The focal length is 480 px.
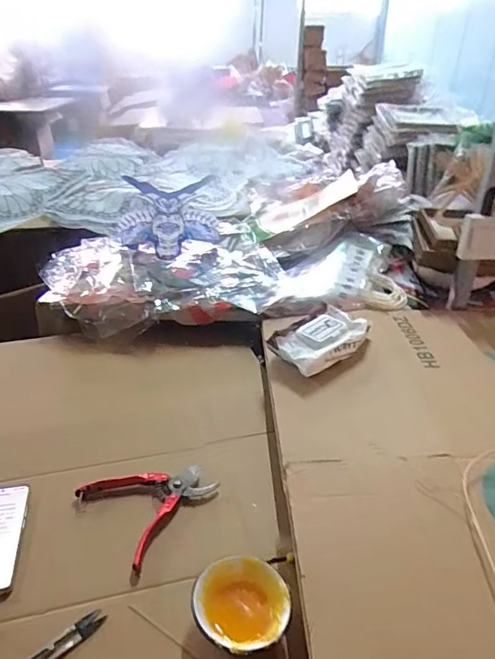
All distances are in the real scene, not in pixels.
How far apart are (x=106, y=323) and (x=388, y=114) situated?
130.3 cm

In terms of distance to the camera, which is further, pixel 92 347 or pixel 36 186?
pixel 36 186

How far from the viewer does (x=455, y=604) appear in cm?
53.1

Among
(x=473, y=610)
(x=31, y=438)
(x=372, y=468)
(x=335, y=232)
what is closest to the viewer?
(x=473, y=610)

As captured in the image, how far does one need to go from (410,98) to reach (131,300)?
1.672 meters

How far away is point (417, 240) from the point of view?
3.923 ft

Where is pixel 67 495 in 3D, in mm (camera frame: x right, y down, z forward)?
(-267, 247, 698)

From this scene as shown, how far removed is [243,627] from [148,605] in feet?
0.400

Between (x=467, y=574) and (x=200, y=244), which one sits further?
(x=200, y=244)

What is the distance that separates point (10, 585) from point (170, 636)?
20.8cm

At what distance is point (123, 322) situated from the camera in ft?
3.500

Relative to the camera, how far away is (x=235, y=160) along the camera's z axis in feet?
7.663

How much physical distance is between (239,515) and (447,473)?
297 millimetres

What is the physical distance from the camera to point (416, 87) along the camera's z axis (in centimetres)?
204.7

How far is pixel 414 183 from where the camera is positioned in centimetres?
140.5

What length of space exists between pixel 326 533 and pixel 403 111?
1.605m

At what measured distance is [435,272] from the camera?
3.871ft

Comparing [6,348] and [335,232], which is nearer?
[6,348]

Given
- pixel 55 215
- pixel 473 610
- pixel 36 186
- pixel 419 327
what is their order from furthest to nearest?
1. pixel 36 186
2. pixel 55 215
3. pixel 419 327
4. pixel 473 610

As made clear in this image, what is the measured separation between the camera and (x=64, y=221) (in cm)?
154.7

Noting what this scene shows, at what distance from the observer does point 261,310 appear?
1081mm

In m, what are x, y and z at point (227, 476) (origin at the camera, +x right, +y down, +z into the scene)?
(-0.032, 0.233, 0.756)

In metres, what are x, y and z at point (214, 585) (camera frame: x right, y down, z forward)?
(-0.040, 0.306, 0.567)
